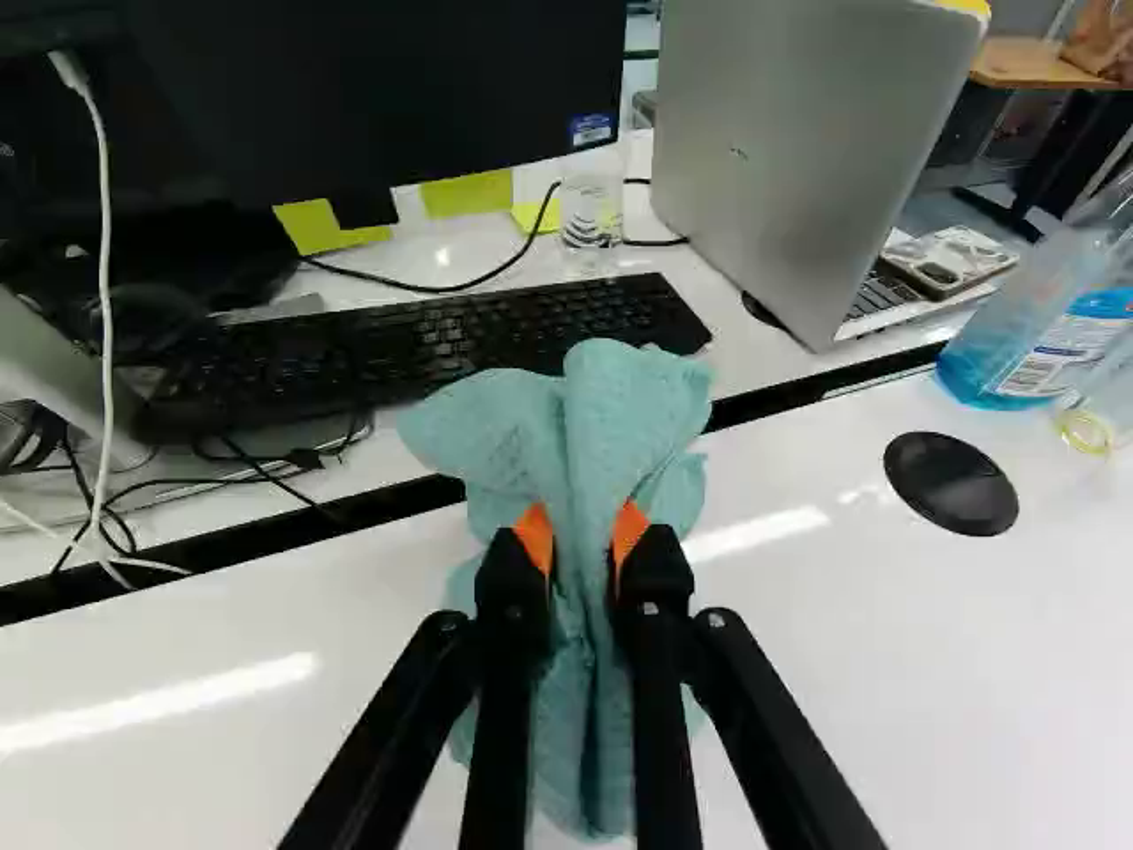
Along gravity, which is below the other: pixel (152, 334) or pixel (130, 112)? pixel (152, 334)
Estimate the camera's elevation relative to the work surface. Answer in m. 0.265
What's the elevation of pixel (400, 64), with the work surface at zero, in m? 0.202
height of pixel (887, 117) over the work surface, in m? 0.180
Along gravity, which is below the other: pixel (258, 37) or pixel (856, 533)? pixel (856, 533)
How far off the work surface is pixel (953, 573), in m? 0.000
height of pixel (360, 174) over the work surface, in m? 0.148
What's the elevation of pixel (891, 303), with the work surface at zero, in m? 0.023
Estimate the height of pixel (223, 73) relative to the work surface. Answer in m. 0.210
